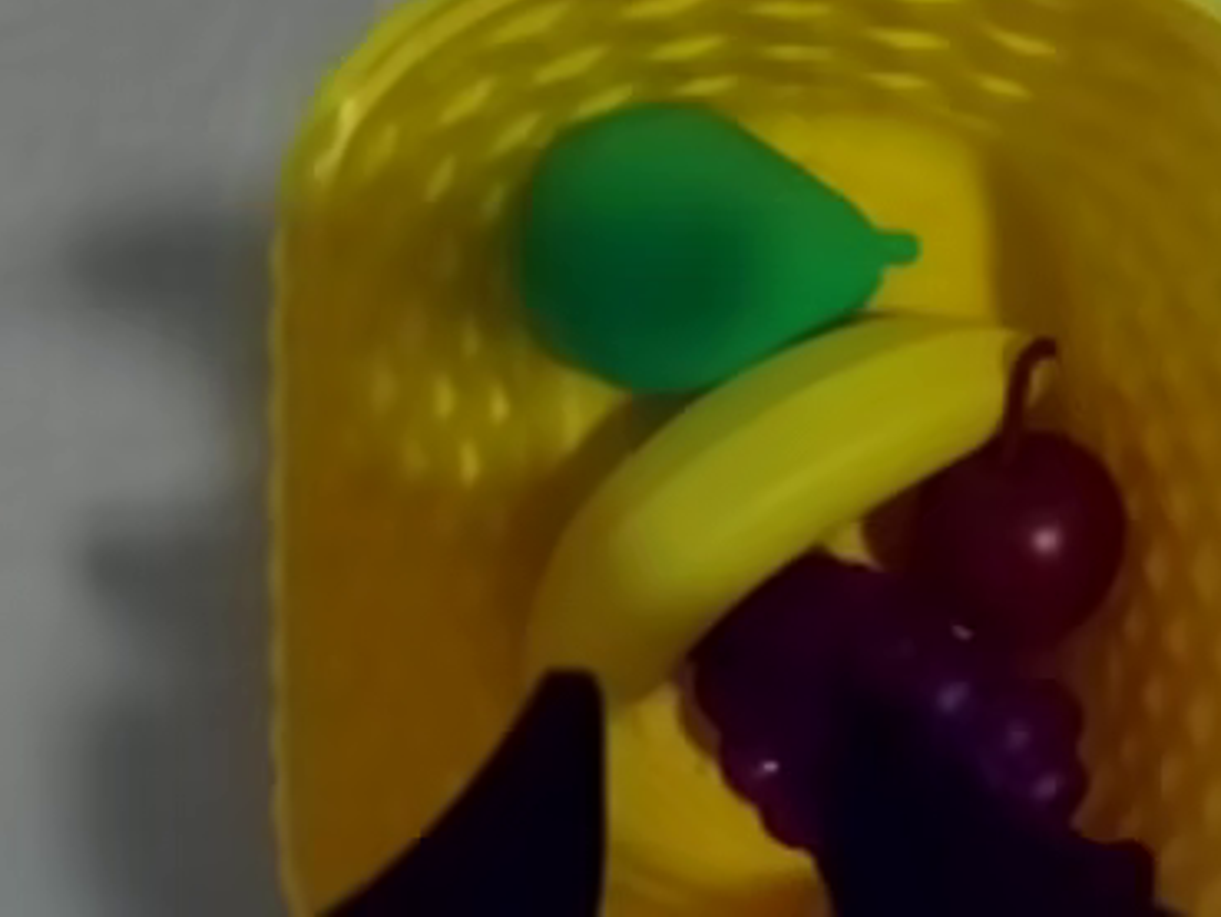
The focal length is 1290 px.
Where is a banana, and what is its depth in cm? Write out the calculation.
Pixel: (865, 405)
Opposite edges: (696, 401), (808, 549)
Span in pixels = sqrt((808 - 696)^2 + (549 - 401)^2) = 186 px
Real span ≈ 4.0 cm
Depth = focal length * real span / span in pixels = 1290 * 4.0 / 186 = 27.7 cm
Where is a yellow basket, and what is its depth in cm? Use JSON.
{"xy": [997, 71], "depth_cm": 27.3}
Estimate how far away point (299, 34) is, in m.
0.355
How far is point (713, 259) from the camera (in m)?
0.278
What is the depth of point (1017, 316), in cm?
30.8
